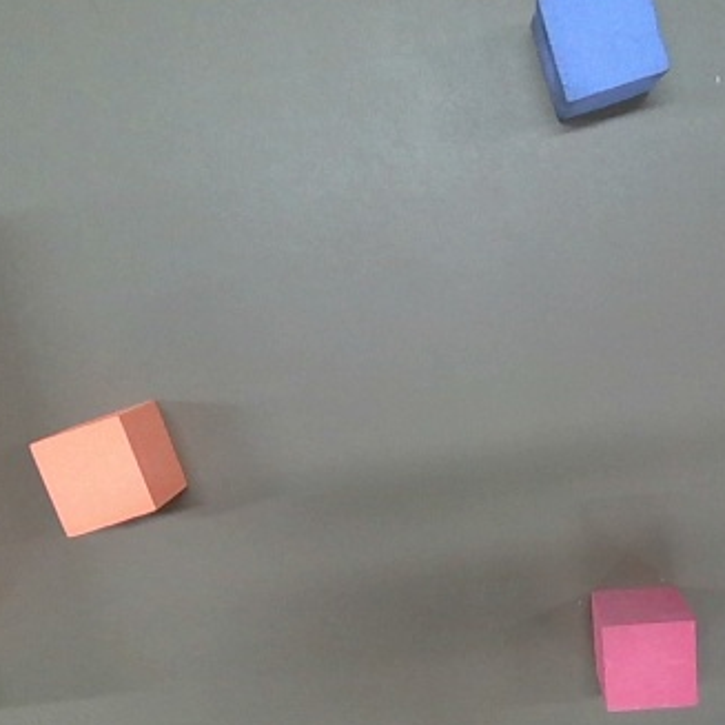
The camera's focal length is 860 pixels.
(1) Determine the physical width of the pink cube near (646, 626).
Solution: 6.1 cm.
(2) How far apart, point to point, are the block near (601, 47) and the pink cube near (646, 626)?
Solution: 33.4 cm.
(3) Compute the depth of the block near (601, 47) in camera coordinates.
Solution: 46.1 cm.
